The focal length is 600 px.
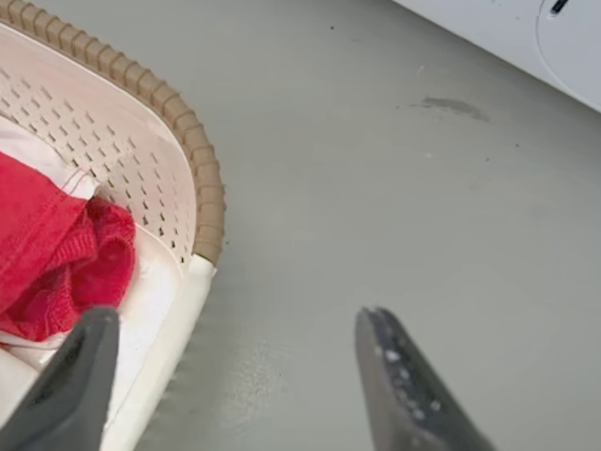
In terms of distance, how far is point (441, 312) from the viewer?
0.383 m

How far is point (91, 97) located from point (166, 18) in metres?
0.185

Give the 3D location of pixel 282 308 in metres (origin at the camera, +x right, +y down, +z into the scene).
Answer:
(-0.012, 0.052, 0.374)

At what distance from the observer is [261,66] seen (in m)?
0.431

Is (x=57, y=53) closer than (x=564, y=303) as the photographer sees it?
Yes

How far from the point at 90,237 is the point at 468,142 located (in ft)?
0.840

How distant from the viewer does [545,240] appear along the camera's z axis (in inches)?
16.01

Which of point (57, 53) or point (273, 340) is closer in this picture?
point (57, 53)

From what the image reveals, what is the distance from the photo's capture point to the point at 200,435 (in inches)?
13.39

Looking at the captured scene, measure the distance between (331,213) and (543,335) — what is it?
15.1cm

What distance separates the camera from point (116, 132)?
0.945 ft

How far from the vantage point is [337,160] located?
41.2cm

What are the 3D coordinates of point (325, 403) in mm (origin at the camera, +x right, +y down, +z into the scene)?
(15, 107, 356)

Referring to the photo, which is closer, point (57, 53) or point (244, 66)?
point (57, 53)

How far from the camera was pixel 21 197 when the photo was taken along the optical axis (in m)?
0.326

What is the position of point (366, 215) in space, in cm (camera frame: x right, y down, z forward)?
(4.1, -0.6, 40.1)

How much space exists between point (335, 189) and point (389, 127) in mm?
59

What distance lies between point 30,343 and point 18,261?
52 millimetres

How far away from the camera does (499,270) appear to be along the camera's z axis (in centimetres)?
39.6

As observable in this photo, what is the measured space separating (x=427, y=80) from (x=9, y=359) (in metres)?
0.327

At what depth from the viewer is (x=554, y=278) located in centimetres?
39.8
